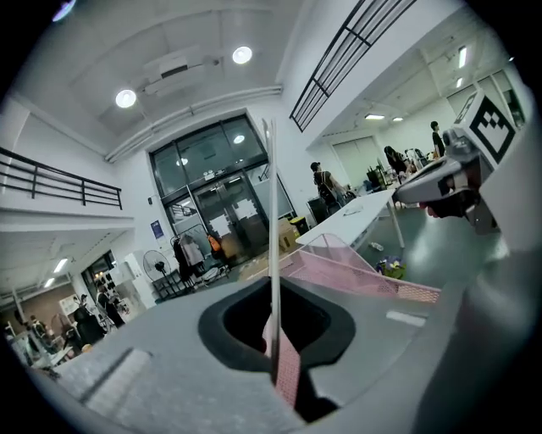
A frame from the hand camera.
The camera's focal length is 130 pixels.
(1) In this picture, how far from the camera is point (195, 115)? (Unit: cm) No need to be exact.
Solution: Approximately 300 centimeters.
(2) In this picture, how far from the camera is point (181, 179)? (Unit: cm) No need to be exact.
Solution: Approximately 324 centimeters.
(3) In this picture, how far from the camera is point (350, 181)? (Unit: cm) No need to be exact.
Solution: Approximately 412 centimeters.
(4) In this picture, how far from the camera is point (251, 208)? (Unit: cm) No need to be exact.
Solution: Approximately 362 centimeters.
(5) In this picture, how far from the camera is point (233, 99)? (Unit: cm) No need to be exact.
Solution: Approximately 309 centimeters.
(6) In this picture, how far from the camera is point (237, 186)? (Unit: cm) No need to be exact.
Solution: Approximately 356 centimeters.
